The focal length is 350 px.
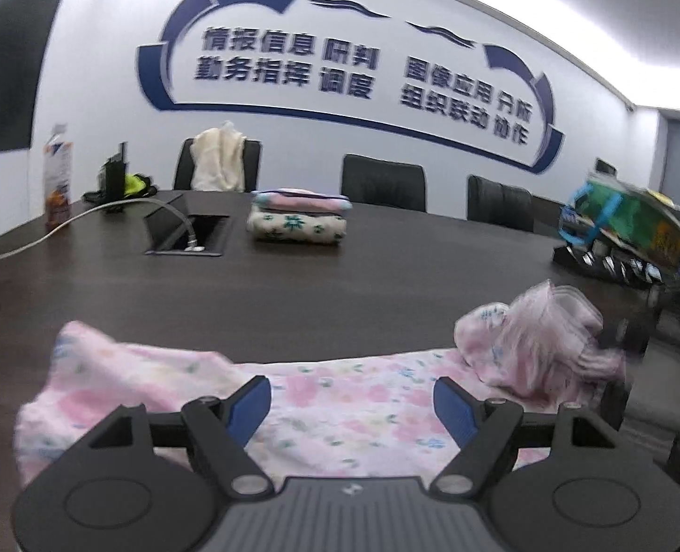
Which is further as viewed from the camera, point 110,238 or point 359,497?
point 110,238

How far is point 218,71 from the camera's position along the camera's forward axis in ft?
7.320

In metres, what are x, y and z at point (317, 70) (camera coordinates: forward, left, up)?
(2.389, 0.187, 1.619)

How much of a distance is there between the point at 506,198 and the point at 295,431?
200.4 centimetres

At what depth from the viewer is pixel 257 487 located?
58 millimetres

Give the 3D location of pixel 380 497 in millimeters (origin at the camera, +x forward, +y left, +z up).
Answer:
(54, -7, -40)

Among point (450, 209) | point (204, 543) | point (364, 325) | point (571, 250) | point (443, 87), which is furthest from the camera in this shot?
point (450, 209)

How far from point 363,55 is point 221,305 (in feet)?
9.107

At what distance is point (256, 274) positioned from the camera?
417mm

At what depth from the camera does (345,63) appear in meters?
2.407

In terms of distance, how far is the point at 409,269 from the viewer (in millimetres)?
534

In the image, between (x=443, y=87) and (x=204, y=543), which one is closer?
(x=204, y=543)

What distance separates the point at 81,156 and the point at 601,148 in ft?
17.373

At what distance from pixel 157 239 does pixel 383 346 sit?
1.228ft

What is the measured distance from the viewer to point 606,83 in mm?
2769

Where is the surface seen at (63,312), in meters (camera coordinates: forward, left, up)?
(0.257, 0.268, -0.029)

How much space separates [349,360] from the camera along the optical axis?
9.82 inches

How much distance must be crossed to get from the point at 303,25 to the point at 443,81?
4.154 ft

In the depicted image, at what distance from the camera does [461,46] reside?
2486 millimetres

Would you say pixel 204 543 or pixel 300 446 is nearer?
pixel 204 543

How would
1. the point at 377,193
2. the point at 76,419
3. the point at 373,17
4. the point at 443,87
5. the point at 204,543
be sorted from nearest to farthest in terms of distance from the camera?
the point at 204,543, the point at 76,419, the point at 377,193, the point at 373,17, the point at 443,87

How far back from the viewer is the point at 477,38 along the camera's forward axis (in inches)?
97.29

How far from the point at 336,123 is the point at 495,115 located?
1.504m
